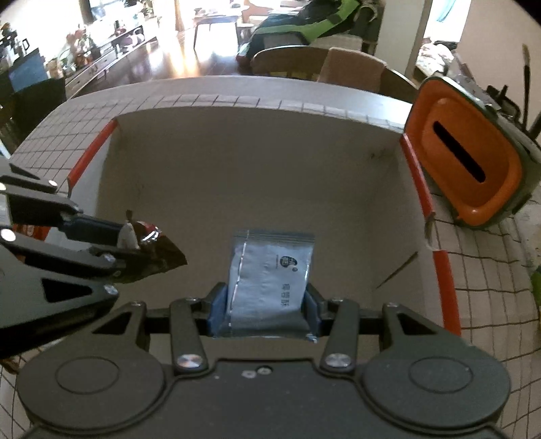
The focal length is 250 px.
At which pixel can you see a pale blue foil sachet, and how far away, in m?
(270,274), 0.130 m

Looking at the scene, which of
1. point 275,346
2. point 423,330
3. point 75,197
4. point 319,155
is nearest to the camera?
point 423,330

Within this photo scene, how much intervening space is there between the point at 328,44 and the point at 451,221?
1641 millimetres

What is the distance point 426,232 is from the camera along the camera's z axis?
154 millimetres

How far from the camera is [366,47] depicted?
1.380 meters

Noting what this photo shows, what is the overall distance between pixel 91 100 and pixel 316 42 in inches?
58.34

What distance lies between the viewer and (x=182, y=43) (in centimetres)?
286.4

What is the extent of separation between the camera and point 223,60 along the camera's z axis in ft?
7.827

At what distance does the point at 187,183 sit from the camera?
0.943 ft

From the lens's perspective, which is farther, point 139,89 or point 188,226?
point 139,89

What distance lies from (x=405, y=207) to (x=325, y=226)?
93mm

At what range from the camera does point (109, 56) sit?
209.0 centimetres

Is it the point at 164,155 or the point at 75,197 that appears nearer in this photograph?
the point at 75,197

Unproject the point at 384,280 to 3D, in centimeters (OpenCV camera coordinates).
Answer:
(11.3, 4.8, 21.7)

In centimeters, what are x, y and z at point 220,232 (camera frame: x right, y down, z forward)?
(-4.6, 0.3, 25.7)

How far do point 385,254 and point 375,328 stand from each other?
0.526 ft

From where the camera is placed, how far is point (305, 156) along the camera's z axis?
0.794 ft

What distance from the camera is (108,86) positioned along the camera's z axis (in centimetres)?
216.7
